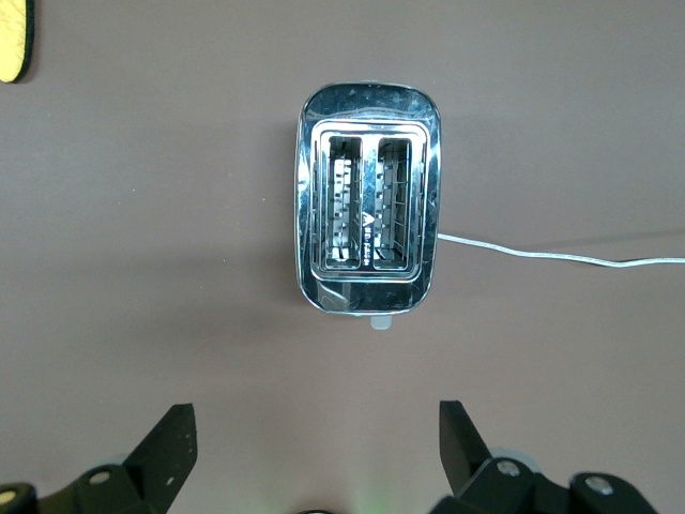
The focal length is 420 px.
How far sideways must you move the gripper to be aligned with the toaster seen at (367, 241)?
right 1.5 inches
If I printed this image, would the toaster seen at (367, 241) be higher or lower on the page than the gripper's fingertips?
higher
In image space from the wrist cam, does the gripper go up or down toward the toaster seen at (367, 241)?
up
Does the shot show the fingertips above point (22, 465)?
yes
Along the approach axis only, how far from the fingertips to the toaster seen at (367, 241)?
11.5 inches
